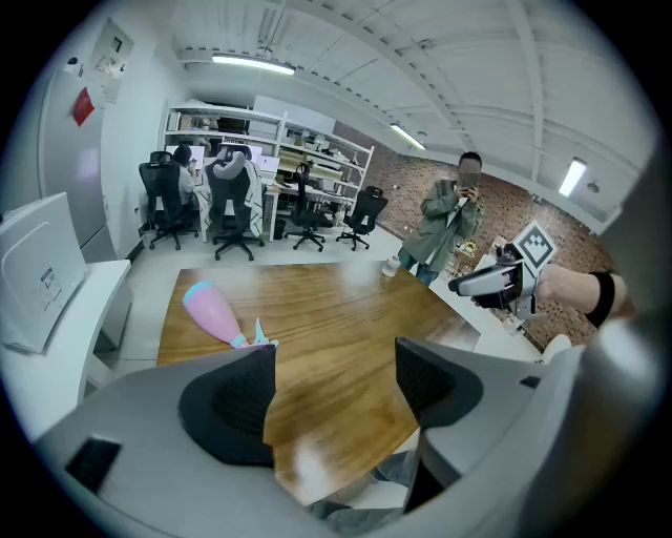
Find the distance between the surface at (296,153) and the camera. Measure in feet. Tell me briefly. 8 feet from the camera.
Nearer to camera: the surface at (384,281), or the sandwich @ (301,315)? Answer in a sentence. I can't find the sandwich in this picture.
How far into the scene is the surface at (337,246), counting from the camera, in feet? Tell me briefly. Close to 9 feet.
